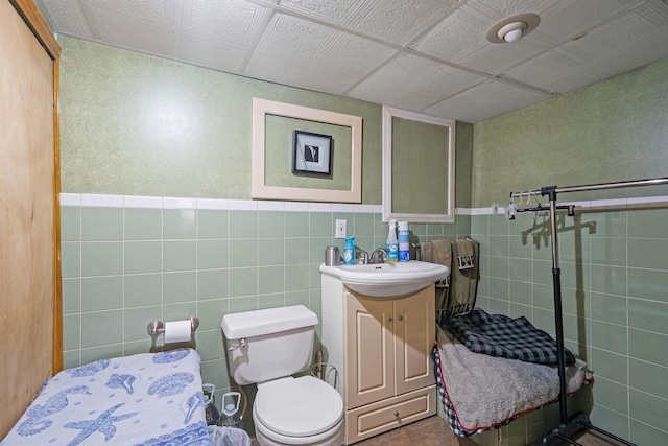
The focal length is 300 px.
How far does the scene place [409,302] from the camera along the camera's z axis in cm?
182

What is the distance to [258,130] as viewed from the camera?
1.71 meters

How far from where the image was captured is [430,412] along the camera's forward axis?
1.92 meters

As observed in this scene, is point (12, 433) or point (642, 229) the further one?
point (642, 229)

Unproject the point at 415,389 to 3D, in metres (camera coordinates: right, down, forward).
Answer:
(0.51, 1.04, 1.86)

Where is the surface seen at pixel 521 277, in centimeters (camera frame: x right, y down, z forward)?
(136, 39, 216)

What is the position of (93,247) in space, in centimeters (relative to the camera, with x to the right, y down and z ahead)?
(-113, 11, 140)

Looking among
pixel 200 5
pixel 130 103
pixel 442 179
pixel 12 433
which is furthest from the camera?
pixel 442 179

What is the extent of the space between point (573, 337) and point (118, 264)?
264 cm

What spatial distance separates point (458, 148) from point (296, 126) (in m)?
1.39

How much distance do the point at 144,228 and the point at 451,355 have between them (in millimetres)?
1873

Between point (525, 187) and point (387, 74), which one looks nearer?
point (387, 74)

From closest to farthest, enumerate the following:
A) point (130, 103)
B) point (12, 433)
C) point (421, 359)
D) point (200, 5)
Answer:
point (12, 433) → point (200, 5) → point (130, 103) → point (421, 359)

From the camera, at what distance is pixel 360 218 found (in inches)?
80.6

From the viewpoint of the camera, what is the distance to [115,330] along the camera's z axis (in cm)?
143

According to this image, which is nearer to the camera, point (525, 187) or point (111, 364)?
point (111, 364)

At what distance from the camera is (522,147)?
2.17 metres

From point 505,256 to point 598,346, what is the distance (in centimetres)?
74

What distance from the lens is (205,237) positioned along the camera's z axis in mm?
1610

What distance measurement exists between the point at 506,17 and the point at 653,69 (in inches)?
40.9

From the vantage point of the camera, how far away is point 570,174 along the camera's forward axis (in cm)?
192

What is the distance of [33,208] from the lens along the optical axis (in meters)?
1.12

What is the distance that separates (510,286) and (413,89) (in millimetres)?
1589
